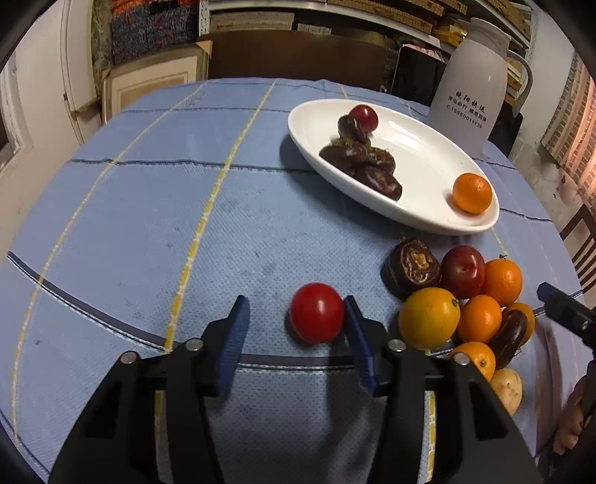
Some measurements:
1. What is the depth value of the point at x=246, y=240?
15.6 centimetres
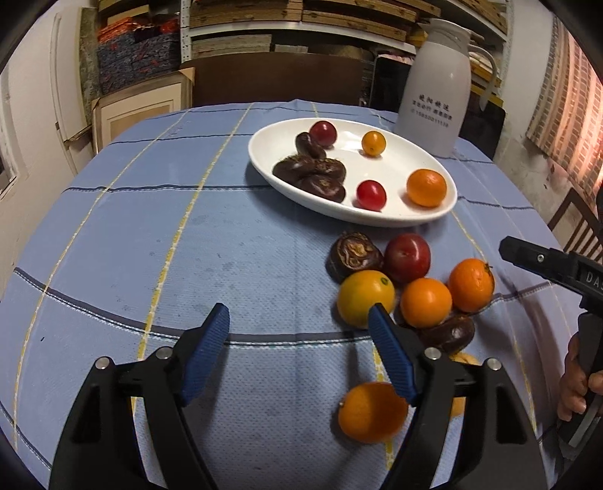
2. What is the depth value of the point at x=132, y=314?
13.5 centimetres
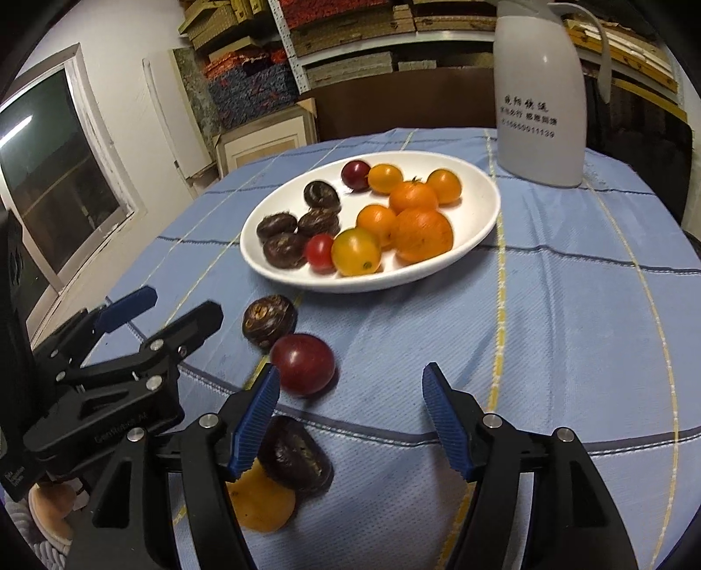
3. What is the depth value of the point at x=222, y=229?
36.7 centimetres
